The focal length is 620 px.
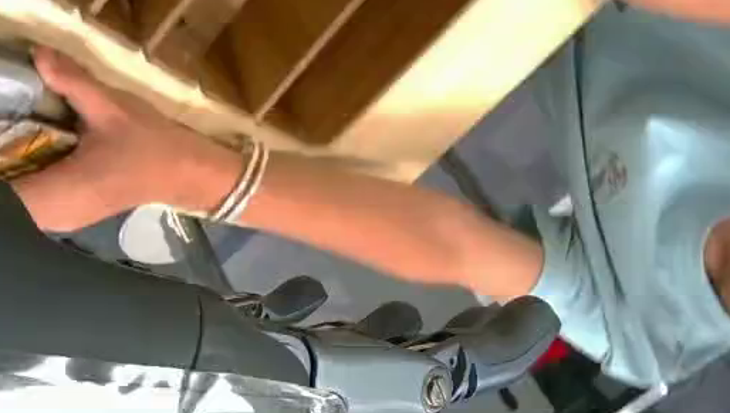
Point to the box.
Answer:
(313, 31)

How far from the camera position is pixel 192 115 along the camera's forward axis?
17.37 inches

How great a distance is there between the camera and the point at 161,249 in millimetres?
1802

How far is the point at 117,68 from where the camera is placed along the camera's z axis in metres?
0.377

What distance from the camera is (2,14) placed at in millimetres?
319

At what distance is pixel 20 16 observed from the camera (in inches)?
12.76

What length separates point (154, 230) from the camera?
5.656 feet
